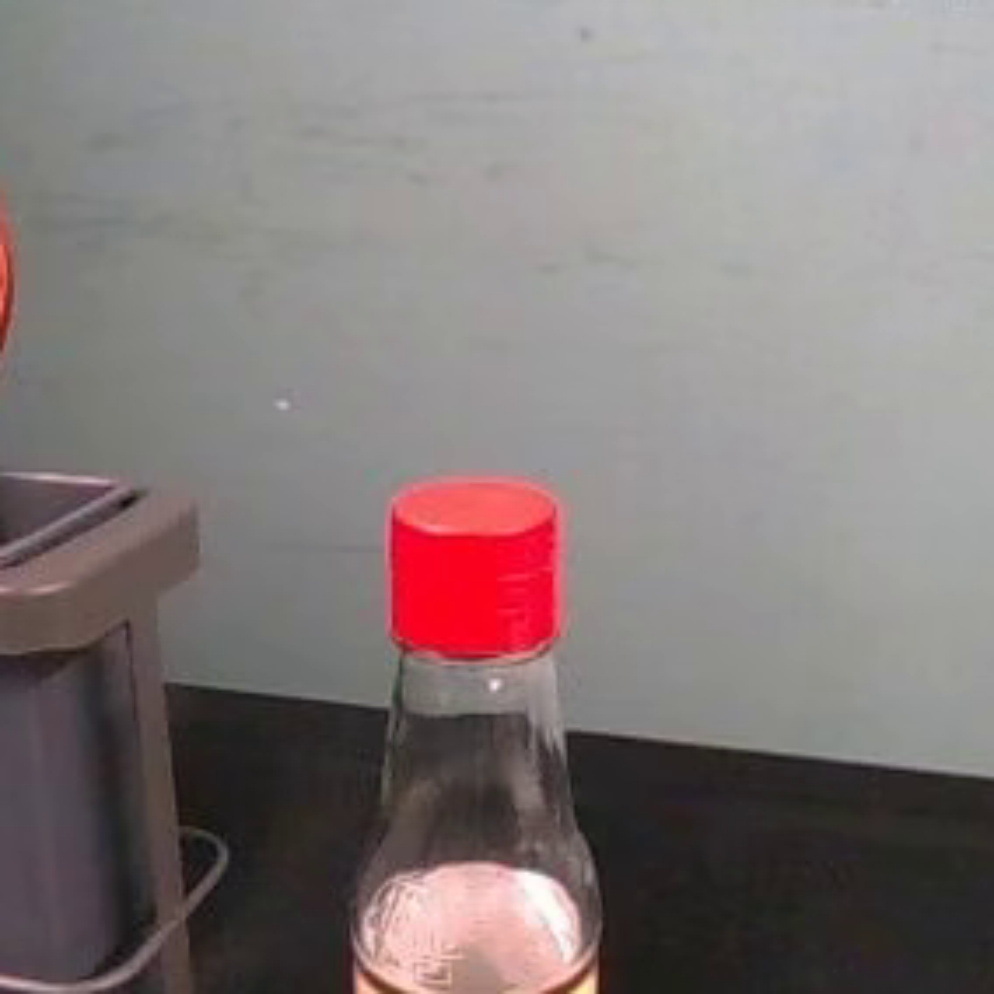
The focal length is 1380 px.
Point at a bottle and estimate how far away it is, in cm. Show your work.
Position in the image: (477, 887)
Edges: (355, 908), (600, 908)
Size in pixels = 600 - 355 = 245 px
Actual size ≈ 4.4 cm
Depth = focal length * actual size / size in pixels = 1380 * 4.4 / 245 = 24.8 cm
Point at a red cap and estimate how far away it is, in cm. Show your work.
Position in the image: (470, 537)
Edges: (476, 481), (476, 656)
Size in pixels = 656 - 481 = 175 px
Actual size ≈ 3.0 cm
Depth = focal length * actual size / size in pixels = 1380 * 3.0 / 175 = 23.7 cm
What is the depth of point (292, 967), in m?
0.41
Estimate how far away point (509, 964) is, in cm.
24.0
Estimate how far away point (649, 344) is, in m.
0.76
